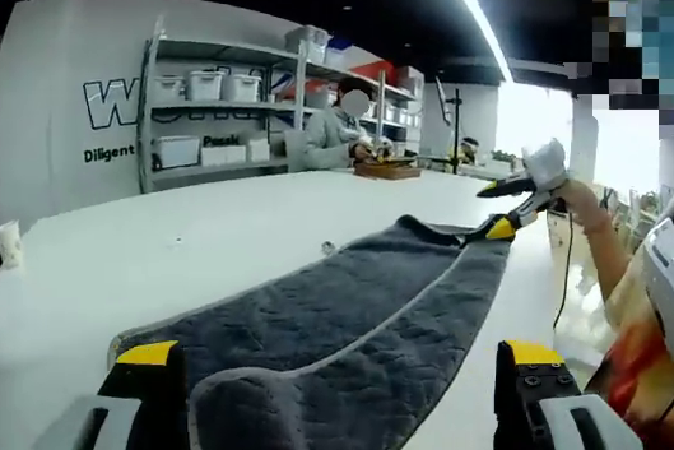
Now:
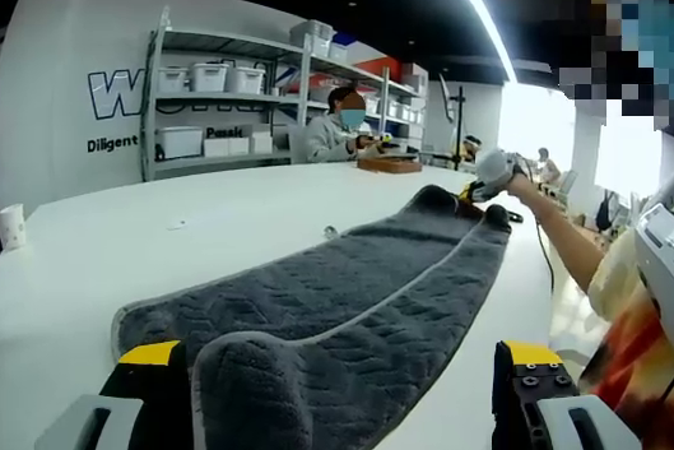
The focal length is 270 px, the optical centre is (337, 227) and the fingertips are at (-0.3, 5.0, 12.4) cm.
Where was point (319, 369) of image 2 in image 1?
[316, 400]
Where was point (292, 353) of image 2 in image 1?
[288, 386]
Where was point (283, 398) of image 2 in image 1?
[279, 436]
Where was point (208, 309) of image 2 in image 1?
[204, 335]
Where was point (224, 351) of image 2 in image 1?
[219, 389]
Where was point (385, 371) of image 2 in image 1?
[384, 400]
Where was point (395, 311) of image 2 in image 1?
[394, 335]
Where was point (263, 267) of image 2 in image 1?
[260, 287]
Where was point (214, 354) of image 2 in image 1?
[209, 392]
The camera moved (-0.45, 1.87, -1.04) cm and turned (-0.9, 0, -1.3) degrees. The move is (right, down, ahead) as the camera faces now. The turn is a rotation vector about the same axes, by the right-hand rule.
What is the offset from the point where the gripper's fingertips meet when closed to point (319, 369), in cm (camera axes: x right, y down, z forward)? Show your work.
Same point in image 1: (316, 400)
Lens distortion: too large to triangulate
Depth: about 18.6 cm
Right of the camera: about -1.4 cm
Down from the camera: about 10.9 cm
From the fingertips = (right, down, depth) - fingertips = (-1.4, 10.9, 18.6) - (-0.3, 5.0, 12.4) = (-1.1, 5.9, 6.2) cm
Between the fingers? no
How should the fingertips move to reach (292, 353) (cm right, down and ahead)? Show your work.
Same point in image 1: (288, 386)
Lens distortion: too large to triangulate
Depth: about 19.9 cm
Right of the camera: about -3.6 cm
Down from the camera: about 10.2 cm
From the fingertips = (right, down, depth) - fingertips = (-3.6, 10.2, 19.9) - (-0.3, 5.0, 12.4) = (-3.3, 5.2, 7.5) cm
Between the fingers? no
